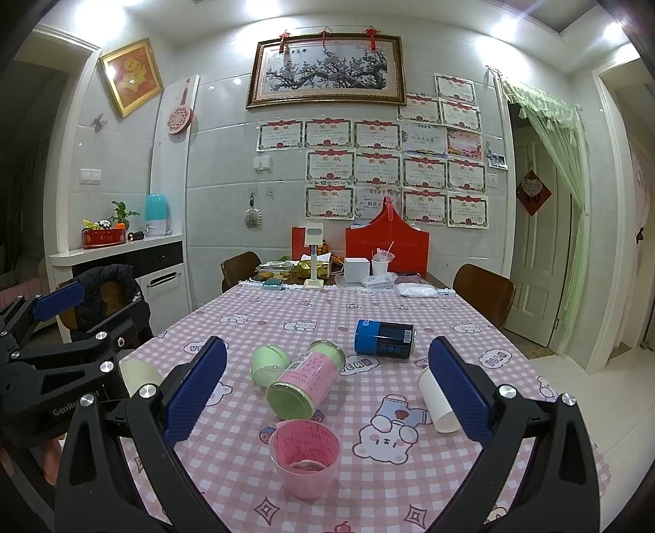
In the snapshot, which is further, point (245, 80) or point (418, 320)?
point (245, 80)

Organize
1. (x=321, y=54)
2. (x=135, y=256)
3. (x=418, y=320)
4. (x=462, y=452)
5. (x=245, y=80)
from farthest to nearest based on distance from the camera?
(x=245, y=80) → (x=321, y=54) → (x=135, y=256) → (x=418, y=320) → (x=462, y=452)

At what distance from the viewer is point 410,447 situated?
240 millimetres

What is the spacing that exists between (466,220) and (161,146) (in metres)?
2.100

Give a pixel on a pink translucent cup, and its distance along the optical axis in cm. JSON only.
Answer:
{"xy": [307, 454], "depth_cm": 22.4}

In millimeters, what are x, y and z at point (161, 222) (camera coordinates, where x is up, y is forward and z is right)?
(294, 1391, -1092)

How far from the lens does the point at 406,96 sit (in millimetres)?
1214

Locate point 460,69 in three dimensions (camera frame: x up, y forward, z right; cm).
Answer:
(131.6, 111.4, 89.3)

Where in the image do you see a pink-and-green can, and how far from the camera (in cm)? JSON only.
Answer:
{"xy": [305, 383], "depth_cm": 29.1}

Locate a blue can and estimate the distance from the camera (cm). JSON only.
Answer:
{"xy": [384, 338], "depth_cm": 44.4}

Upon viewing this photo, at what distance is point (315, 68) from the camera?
47.98 inches

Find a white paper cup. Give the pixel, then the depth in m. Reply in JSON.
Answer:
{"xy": [437, 402], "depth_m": 0.268}

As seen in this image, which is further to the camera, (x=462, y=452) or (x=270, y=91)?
(x=270, y=91)

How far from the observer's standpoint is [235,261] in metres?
1.082

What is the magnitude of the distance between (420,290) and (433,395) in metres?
0.582

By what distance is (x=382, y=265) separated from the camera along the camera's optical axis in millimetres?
1022

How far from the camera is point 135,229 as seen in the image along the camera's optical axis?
129.0cm

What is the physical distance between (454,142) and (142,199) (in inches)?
81.81

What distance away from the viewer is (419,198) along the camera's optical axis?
4.362 feet

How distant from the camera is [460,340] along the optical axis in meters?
0.512

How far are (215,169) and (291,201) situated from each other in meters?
0.563

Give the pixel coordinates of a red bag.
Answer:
[386,245]
